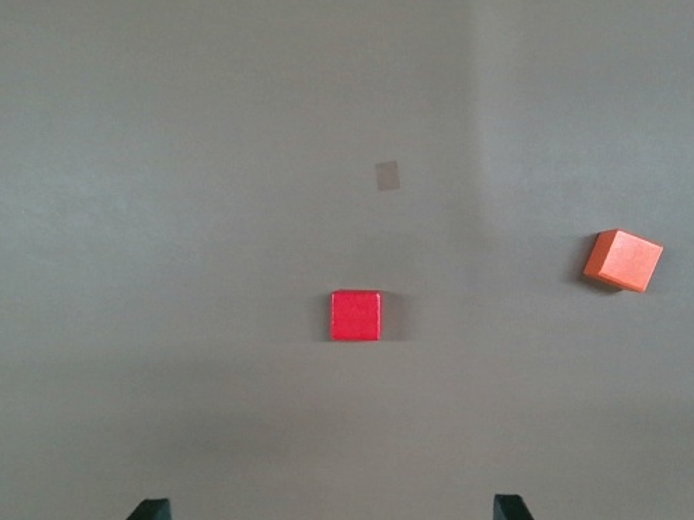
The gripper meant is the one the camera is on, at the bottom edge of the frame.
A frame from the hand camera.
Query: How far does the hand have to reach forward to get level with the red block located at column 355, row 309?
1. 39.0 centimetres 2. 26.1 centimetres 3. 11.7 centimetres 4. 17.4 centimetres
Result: 1
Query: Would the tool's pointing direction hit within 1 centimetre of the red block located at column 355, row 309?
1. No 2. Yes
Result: 1
